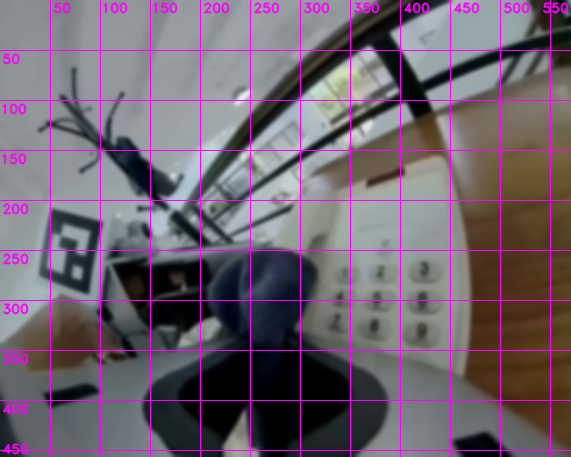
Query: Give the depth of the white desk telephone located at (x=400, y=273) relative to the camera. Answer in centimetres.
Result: 10.9 cm
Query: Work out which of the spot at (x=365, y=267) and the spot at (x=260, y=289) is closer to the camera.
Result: the spot at (x=260, y=289)
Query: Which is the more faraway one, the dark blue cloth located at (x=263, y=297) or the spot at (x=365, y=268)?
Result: the spot at (x=365, y=268)
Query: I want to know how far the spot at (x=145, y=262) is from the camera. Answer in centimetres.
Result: 10.9 cm
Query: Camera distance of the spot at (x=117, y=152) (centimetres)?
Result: 51.8 cm
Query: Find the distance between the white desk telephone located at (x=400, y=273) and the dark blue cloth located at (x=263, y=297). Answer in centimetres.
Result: 8.8 cm
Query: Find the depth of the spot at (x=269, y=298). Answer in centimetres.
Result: 9.5 cm
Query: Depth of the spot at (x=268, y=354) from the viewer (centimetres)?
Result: 8.3 cm
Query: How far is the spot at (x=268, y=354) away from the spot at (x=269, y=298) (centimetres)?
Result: 2.9 cm
